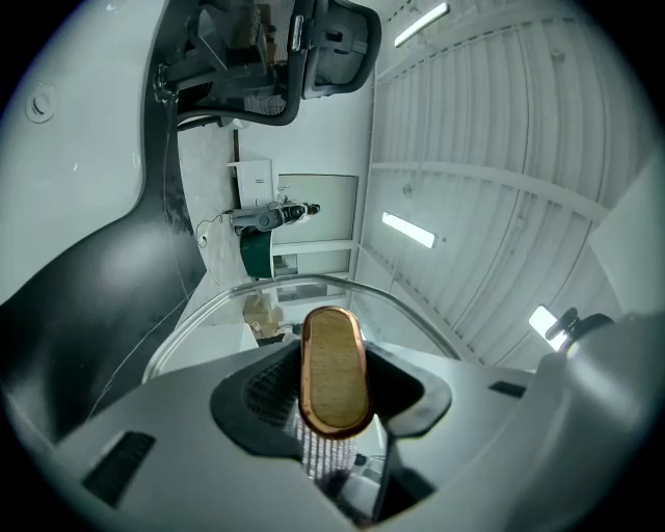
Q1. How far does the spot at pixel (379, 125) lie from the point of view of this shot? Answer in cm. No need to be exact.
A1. Approx. 253 cm

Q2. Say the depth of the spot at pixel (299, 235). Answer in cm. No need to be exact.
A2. Approx. 366 cm

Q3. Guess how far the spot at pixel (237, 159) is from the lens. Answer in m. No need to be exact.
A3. Approx. 2.33 m

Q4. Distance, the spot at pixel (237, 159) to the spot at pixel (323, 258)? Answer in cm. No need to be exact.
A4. Approx. 297 cm

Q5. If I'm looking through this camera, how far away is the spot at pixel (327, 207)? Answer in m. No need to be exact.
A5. Approx. 3.49 m

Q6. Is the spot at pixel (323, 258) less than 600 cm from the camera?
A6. Yes

